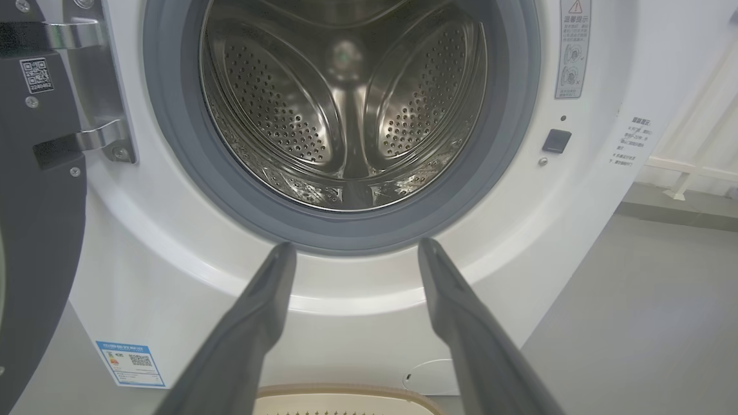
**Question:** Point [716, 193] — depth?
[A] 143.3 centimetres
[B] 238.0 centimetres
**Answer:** A

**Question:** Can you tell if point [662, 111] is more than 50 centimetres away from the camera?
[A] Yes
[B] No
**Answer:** B

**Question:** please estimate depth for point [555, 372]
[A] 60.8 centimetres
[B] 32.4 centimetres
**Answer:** A

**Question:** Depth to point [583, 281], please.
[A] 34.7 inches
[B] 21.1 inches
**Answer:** A

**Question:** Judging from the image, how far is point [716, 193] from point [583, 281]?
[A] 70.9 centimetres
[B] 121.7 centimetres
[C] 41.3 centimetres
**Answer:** B

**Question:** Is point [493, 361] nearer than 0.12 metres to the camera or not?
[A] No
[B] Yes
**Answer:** B

